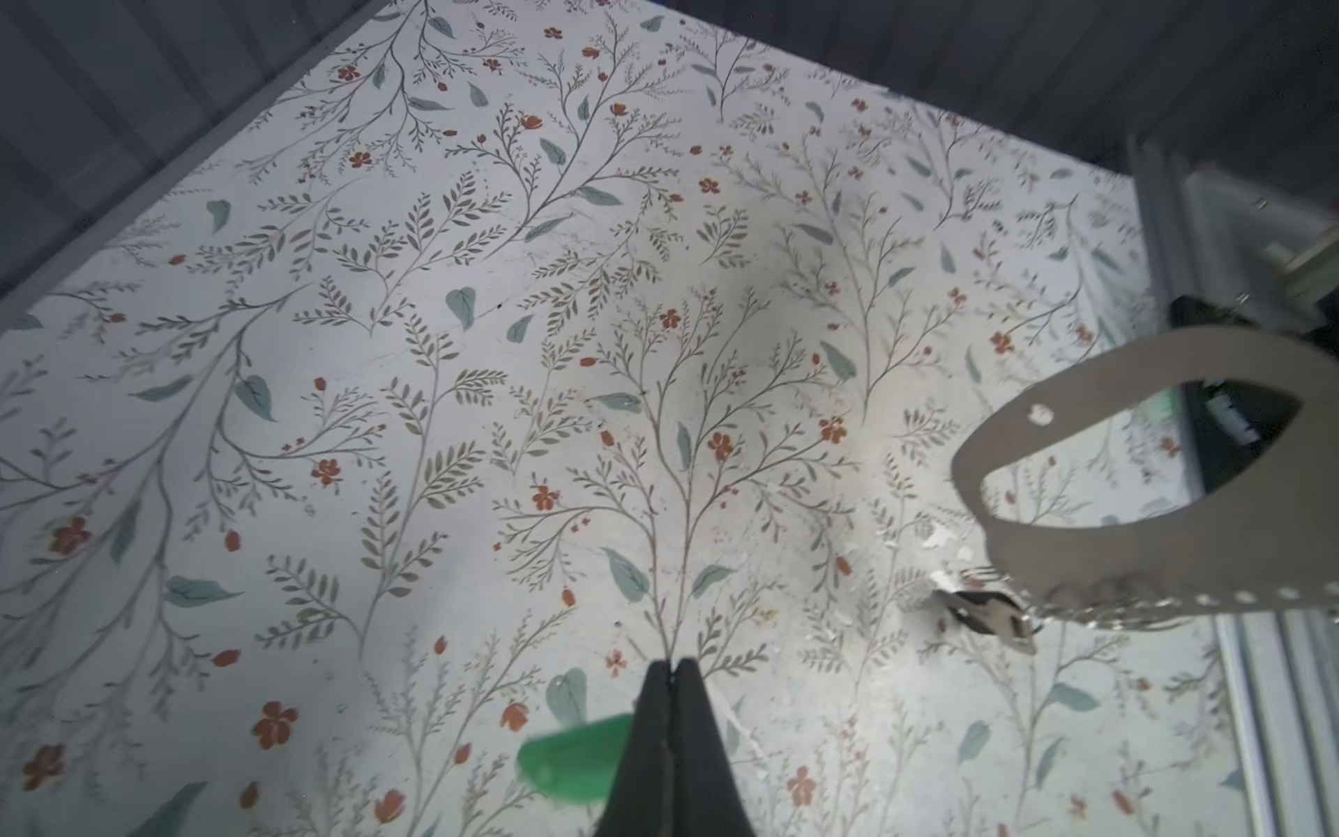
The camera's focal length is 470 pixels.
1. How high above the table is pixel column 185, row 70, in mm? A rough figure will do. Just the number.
15
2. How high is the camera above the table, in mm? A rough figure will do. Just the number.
258
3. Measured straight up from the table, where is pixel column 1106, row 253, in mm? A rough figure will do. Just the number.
0
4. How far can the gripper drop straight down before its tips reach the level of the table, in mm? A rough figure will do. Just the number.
152
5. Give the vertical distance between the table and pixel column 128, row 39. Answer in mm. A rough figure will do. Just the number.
42
